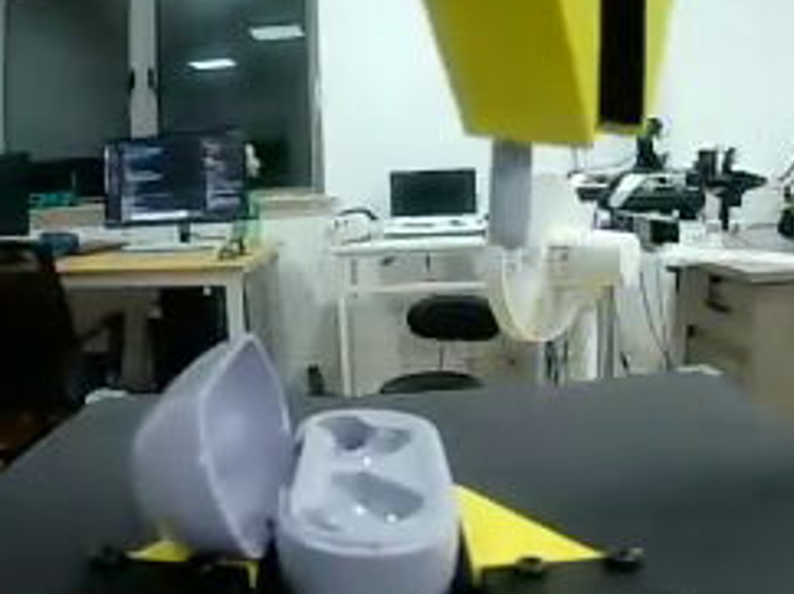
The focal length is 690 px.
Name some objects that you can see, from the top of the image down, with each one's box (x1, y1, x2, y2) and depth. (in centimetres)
1. computer monitor: [105, 131, 249, 240], 259.6 cm
2. computer monitor: [390, 167, 479, 220], 266.0 cm
3. laptop: [381, 167, 486, 240], 266.3 cm
4. black office chair: [381, 295, 499, 394], 207.9 cm

